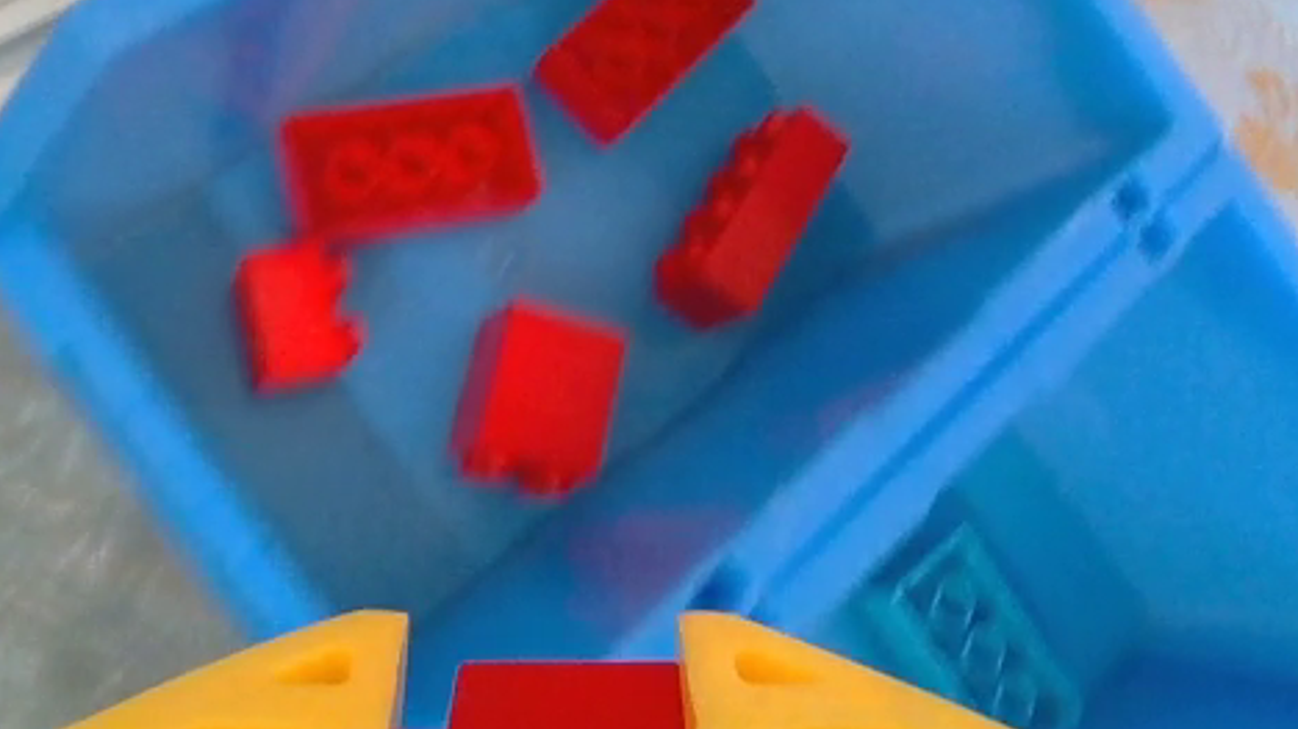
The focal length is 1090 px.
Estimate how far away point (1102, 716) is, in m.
0.328
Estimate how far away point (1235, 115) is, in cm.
39.0
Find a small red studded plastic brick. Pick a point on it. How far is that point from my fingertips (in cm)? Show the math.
Where the fingertips would meet: at (541, 672), depth ≈ 9.4 cm
Small red studded plastic brick: at (728, 253), depth ≈ 29.6 cm
Ahead = object depth - fingertip depth = 29.6 - 9.4 = 20.2 cm
Right of the fingertips ≈ 5.3 cm
Down from the fingertips ≈ -3.9 cm
Distance = √(ahead² + right² + down²) = √(20.2² + 5.3² + (-3.9)²) = 21.2 cm
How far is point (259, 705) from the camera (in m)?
0.074
